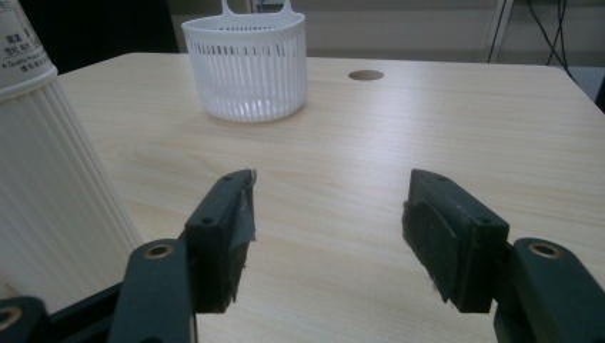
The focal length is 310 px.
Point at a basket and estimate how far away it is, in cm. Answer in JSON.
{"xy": [246, 47], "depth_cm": 28.1}
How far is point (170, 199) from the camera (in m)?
0.24
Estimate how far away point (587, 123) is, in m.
0.29
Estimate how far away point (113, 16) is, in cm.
113.3
